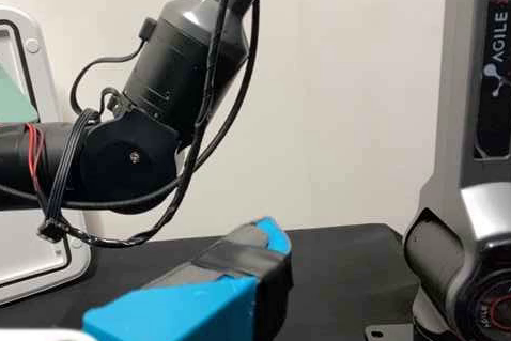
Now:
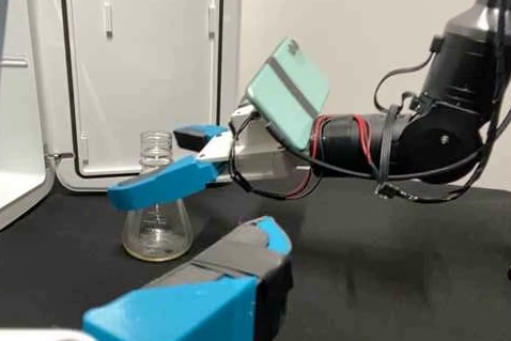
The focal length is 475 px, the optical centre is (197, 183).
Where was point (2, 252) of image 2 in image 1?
out of view
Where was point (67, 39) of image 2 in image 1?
out of view
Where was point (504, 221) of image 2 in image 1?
[368, 265]
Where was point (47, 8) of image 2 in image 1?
out of view
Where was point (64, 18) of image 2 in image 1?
out of view
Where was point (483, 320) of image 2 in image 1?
out of view
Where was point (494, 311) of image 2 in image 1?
out of view
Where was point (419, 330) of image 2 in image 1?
out of view
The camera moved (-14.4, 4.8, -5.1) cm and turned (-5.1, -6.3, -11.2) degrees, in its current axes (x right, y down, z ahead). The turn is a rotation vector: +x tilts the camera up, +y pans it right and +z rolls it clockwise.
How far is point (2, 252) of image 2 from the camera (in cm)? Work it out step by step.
In image 1: out of view, so can't triangulate
Depth ~ 53.2 cm
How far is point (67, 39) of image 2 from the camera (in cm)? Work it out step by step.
In image 1: out of view, so can't triangulate
Depth ~ 64.0 cm
